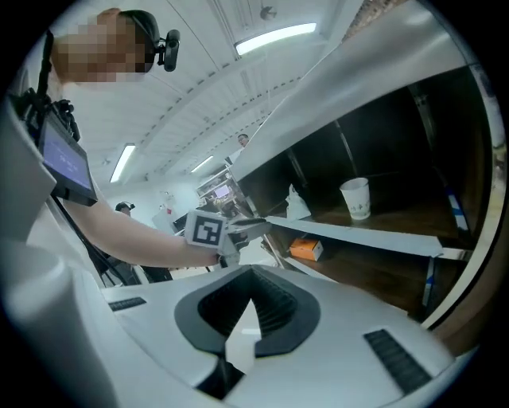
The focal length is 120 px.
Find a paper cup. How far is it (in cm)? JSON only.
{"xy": [355, 198], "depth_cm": 22.5}
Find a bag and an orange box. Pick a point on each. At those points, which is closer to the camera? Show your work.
Bag: at (297, 202), depth ≈ 41.0 cm
Orange box: at (306, 251), depth ≈ 54.7 cm
Compare the depths: 41.0 < 54.7
Closer: bag
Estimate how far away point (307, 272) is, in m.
0.521
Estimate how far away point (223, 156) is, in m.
4.073
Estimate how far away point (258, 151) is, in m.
0.317
